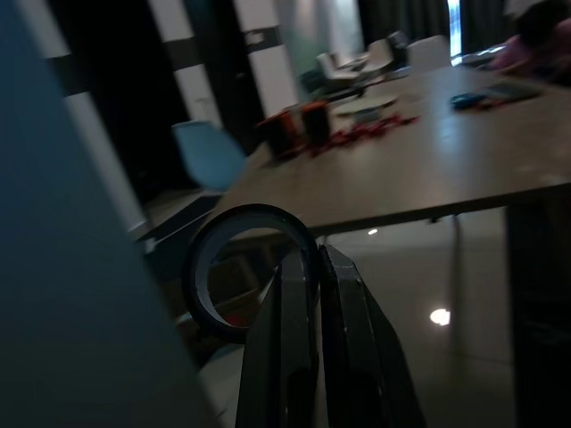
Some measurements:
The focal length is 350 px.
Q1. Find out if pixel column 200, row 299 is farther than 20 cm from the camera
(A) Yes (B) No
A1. B

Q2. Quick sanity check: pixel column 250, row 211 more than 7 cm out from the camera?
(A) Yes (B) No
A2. A

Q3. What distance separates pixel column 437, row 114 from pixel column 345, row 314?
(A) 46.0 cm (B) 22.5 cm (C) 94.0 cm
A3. C

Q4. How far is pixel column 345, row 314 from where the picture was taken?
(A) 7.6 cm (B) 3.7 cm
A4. A

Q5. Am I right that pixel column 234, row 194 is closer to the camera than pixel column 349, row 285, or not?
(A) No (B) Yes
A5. A

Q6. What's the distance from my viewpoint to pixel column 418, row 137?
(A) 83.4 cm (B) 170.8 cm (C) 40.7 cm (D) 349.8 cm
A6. A

